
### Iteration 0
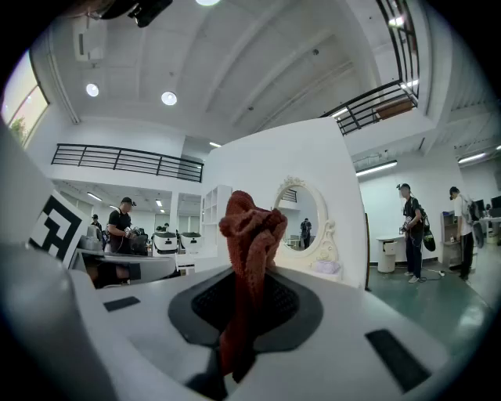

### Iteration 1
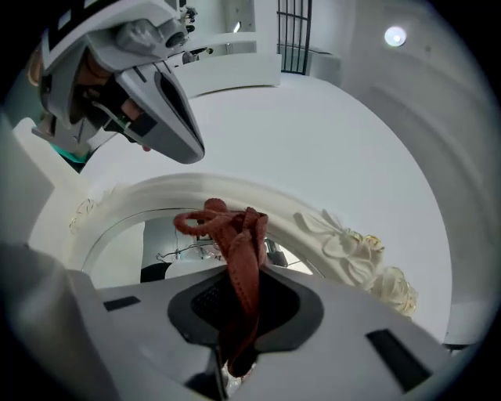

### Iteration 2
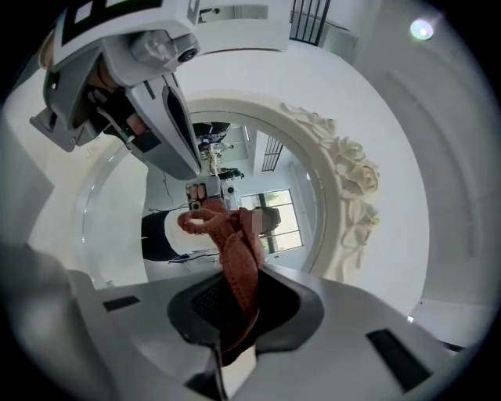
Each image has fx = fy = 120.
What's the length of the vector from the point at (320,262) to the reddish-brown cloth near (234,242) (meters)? 0.113 metres
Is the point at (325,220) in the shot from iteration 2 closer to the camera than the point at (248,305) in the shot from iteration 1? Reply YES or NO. NO
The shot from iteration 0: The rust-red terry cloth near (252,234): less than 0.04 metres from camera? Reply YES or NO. NO
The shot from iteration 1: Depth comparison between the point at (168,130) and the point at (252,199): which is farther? the point at (252,199)
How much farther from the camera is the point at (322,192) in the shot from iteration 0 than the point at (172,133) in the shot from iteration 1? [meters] 0.716 metres
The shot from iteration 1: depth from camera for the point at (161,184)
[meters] 0.164 metres
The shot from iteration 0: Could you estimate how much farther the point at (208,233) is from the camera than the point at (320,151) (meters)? 1.304 metres
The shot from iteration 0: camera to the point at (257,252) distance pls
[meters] 0.088 metres
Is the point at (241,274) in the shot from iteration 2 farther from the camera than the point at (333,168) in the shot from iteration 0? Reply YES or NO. NO
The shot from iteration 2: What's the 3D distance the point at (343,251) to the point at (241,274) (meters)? 0.122 metres
